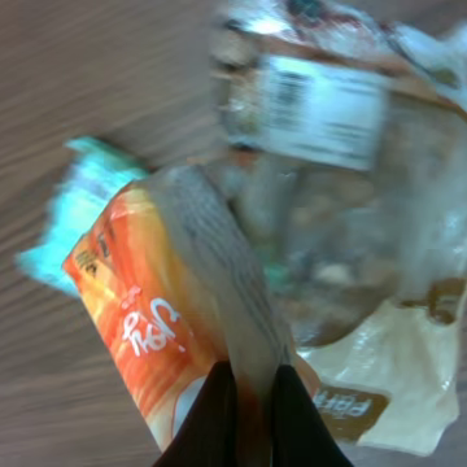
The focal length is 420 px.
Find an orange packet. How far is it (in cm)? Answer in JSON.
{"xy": [160, 331], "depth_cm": 9.7}
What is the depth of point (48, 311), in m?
0.249
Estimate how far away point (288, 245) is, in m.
0.199
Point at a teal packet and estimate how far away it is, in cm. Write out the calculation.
Pixel: (88, 169)
Opposite edges: (44, 283), (112, 146)
Size in the image = √((112 - 44)² + (283 - 146)²) = 153 px
True size ≈ 8.3 cm
Distance = focal length · true size / size in the image = 420 · 8.3 / 153 = 22.8 cm
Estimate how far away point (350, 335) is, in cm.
19.5
